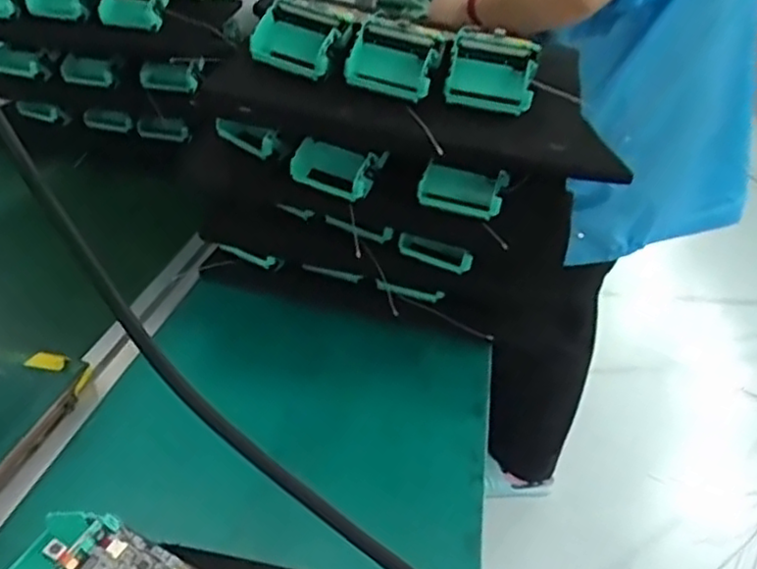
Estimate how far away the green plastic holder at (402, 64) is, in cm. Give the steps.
Opposite edges: (354, 42), (439, 66)
Real span: about 7.1 cm
Span in the image = sqrt((439 - 354)^2 + (66 - 42)^2) = 88 px
Focal length: about 680 px
Depth = focal length * real span / span in the image = 680 * 7.1 / 88 = 54.9 cm
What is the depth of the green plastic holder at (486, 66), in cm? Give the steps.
Opposite edges: (450, 55), (536, 71)
Real span: about 7.0 cm
Span in the image = sqrt((536 - 450)^2 + (71 - 55)^2) = 87 px
Depth = focal length * real span / span in the image = 680 * 7.0 / 87 = 54.7 cm
